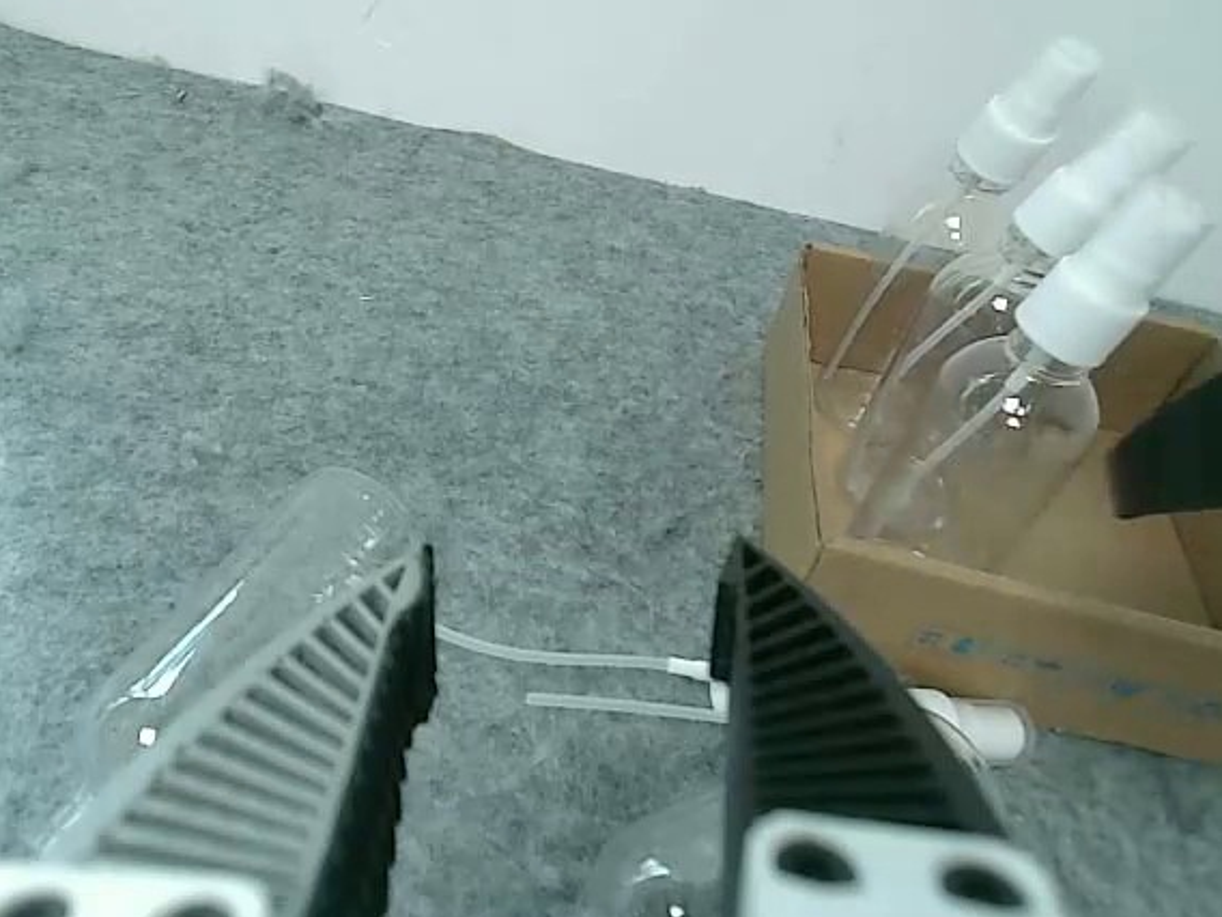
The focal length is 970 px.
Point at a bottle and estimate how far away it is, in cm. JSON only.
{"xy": [1003, 433], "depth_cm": 25.6}
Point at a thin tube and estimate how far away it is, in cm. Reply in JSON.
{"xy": [616, 704], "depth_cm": 27.3}
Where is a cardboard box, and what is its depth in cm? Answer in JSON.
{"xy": [1102, 629], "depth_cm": 25.1}
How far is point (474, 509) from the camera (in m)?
0.32
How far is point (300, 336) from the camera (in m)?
0.37
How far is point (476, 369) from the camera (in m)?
0.37
